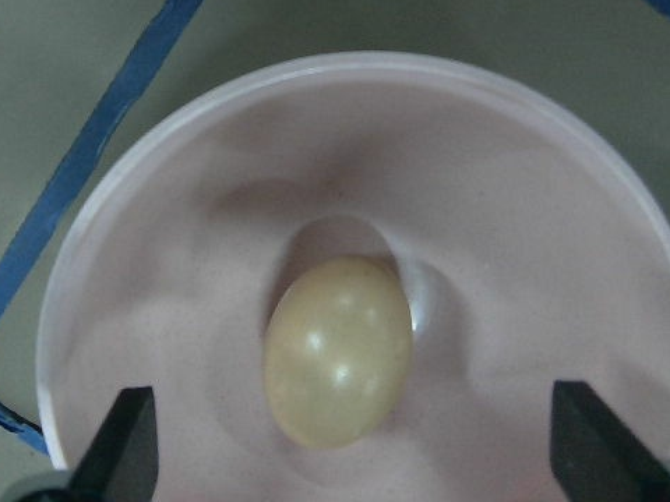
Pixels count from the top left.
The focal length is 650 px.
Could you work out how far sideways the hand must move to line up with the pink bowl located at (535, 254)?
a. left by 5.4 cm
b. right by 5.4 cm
b
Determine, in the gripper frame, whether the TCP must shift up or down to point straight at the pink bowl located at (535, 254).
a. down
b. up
b
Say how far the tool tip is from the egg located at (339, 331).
2.3 cm
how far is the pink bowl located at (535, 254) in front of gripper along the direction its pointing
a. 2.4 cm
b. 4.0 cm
a
